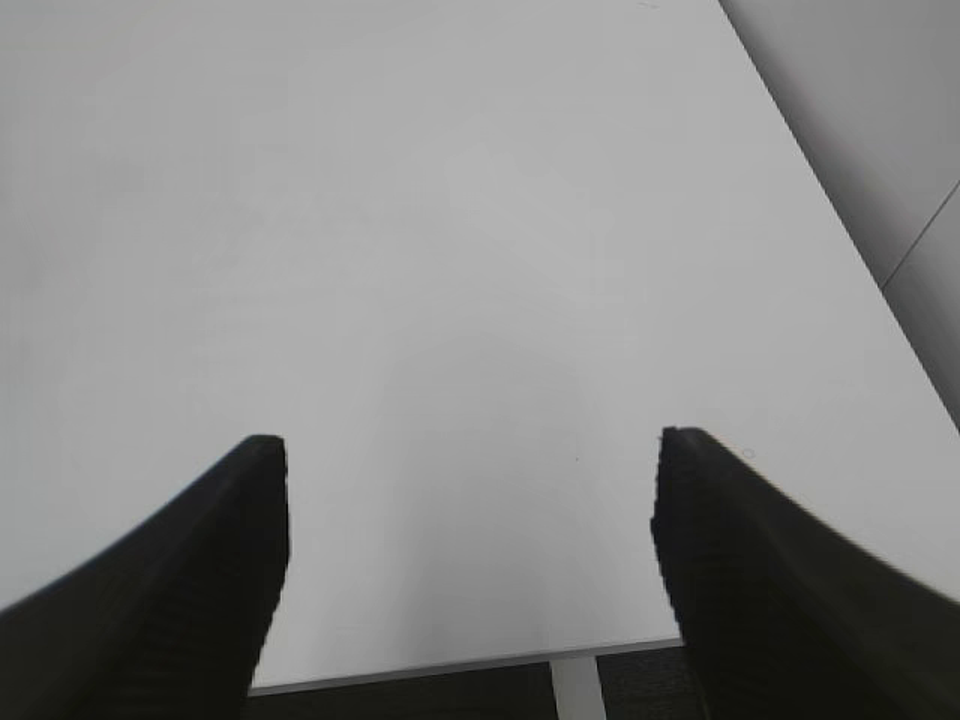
The alignment correction needed for the white leg in the gripper's own frame is 0.04 m right and 0.21 m down.
Only counting the approach direction, the white leg is forward of the fingertip plane by 0.13 m.
